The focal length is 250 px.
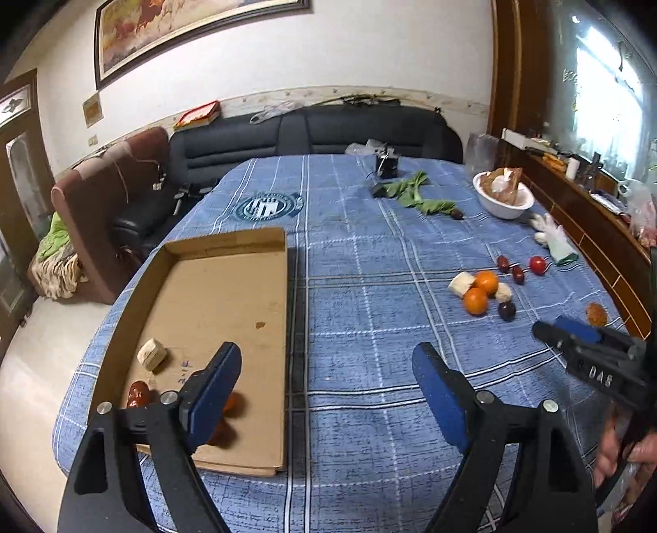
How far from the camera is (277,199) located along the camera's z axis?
1.657ft

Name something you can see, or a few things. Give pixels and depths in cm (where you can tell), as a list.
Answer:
- white wall (369, 44)
- framed painting (184, 29)
- blue checked table (369, 287): 31.3 cm
- dark sofa (328, 127): 121.3 cm

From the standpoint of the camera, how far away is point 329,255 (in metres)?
0.361

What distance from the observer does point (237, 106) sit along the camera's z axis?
1.332 meters

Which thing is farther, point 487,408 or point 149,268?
point 149,268

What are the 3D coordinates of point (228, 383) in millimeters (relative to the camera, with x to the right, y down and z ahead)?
(-44, 47, 98)

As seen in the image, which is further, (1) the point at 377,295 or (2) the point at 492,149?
(2) the point at 492,149

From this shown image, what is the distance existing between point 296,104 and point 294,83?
8.02 inches

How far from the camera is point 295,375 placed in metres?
0.227

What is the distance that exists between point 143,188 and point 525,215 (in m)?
1.909

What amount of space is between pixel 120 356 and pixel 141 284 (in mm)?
109

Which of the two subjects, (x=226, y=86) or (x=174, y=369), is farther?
(x=226, y=86)

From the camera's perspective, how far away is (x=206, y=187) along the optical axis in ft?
4.191

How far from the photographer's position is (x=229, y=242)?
353 mm

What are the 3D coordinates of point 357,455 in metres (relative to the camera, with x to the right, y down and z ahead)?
(0.024, 0.147, 0.167)

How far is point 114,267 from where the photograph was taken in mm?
1168

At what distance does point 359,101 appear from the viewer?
1220 mm

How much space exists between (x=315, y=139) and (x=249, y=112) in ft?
1.865
